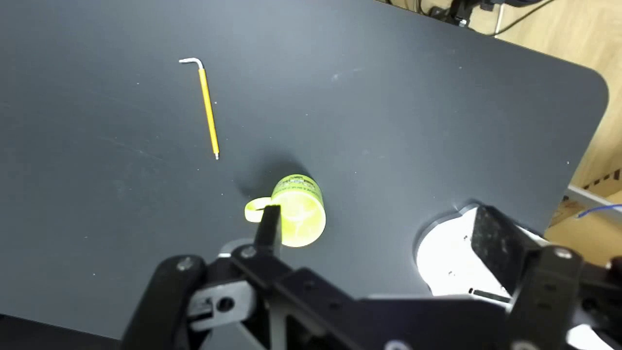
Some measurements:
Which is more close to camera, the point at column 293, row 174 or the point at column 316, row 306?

the point at column 316, row 306

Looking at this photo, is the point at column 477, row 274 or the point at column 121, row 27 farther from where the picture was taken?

the point at column 477, row 274

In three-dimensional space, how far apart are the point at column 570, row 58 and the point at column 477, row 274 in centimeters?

roughly 111.3 cm

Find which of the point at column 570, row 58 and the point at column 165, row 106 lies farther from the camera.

the point at column 570, row 58

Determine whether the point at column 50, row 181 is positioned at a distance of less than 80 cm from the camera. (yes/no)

yes

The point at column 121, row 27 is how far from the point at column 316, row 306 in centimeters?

roughly 58.5 cm

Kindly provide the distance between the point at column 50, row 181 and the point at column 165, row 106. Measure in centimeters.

roughly 23.8 cm

